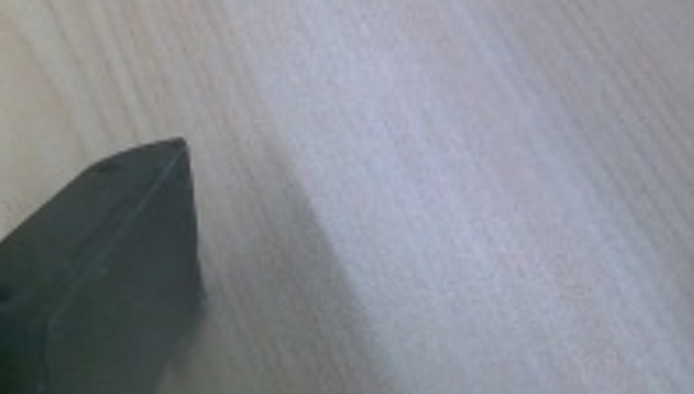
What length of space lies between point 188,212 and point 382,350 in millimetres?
31

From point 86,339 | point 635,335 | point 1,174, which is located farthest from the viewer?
point 1,174

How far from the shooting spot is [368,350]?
10.1cm

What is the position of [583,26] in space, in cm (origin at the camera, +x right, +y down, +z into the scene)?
(3.8, -2.7, 11.7)

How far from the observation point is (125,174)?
85 millimetres

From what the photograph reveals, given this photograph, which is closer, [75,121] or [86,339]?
[86,339]

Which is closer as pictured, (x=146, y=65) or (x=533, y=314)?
(x=533, y=314)

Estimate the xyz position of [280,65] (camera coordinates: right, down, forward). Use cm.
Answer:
(-1.0, -2.1, 12.1)

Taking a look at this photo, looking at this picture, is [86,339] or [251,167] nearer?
[86,339]

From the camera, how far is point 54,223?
0.076 metres

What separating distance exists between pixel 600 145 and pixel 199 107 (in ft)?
0.199

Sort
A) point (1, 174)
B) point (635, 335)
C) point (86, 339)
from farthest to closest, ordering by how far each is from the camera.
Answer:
point (1, 174) → point (635, 335) → point (86, 339)

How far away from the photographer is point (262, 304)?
106mm

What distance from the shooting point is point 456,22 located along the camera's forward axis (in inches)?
4.74

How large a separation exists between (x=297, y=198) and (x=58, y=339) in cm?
5.0

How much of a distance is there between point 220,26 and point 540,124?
54 mm

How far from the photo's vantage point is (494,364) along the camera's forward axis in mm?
98

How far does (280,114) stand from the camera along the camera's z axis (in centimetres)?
11.7

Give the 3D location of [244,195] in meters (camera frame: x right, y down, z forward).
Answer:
(-0.014, 0.000, 0.112)

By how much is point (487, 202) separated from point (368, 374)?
2.9cm

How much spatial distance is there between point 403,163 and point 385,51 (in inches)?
0.79

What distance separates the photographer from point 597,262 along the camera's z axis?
102mm

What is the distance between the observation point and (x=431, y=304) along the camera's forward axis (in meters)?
0.102
